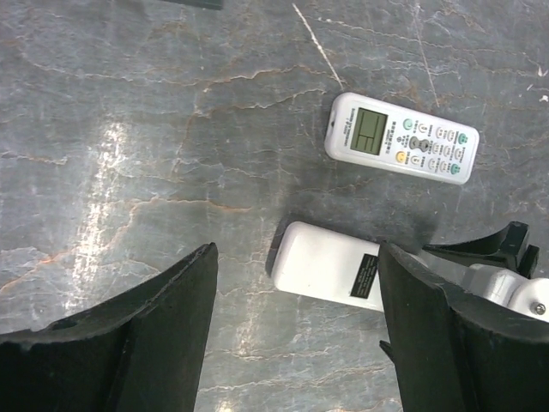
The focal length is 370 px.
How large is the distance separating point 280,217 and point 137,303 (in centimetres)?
19.9

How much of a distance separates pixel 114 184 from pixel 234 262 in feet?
0.329

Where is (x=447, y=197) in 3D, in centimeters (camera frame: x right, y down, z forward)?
(15.6, -0.7, 32.2)

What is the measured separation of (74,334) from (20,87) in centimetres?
22.0

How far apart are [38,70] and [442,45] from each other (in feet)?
0.956

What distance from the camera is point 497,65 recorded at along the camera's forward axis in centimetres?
31.0

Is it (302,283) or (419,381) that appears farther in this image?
(302,283)

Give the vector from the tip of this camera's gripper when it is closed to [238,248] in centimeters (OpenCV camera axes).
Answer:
(-3.6, 1.2, 13.5)

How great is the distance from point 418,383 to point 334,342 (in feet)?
0.769

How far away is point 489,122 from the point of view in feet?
1.045

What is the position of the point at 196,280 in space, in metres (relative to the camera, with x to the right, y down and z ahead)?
(-0.025, 0.024, 0.121)

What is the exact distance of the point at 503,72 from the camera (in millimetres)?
313

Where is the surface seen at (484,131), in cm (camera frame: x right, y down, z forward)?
(19.0, -6.7, 31.9)

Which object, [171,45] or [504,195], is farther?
[504,195]

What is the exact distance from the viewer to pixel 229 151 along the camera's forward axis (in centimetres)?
26.8

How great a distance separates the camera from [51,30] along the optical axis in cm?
23.0

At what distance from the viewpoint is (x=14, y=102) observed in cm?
23.3

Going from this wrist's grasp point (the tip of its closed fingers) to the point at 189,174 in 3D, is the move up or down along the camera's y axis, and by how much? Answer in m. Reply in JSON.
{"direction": "up", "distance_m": 0.042}

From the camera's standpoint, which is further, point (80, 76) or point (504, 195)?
point (504, 195)

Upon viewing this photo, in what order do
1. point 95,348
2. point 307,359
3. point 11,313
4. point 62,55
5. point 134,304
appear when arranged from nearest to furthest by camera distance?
1. point 95,348
2. point 134,304
3. point 62,55
4. point 11,313
5. point 307,359

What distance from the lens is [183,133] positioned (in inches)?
10.18

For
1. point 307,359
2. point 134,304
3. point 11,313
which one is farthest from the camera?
point 307,359

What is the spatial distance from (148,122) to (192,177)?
0.150ft

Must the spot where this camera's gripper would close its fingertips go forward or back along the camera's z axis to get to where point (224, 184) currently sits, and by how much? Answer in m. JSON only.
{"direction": "forward", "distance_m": 0.123}

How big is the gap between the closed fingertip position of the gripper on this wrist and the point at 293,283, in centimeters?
13.6

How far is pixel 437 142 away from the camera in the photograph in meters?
0.284

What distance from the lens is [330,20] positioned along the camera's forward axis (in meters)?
0.268
